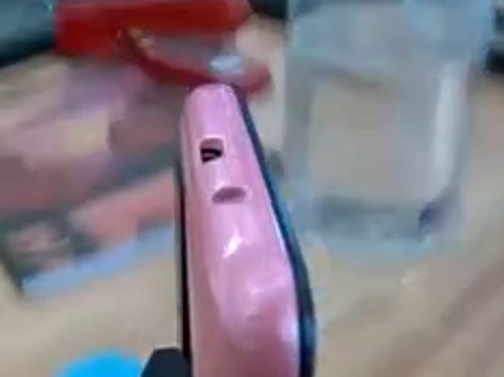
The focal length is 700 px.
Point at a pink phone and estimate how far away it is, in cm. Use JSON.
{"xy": [244, 281], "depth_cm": 7.4}
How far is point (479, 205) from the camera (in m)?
0.35
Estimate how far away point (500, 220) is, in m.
0.34
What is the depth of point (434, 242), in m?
0.32
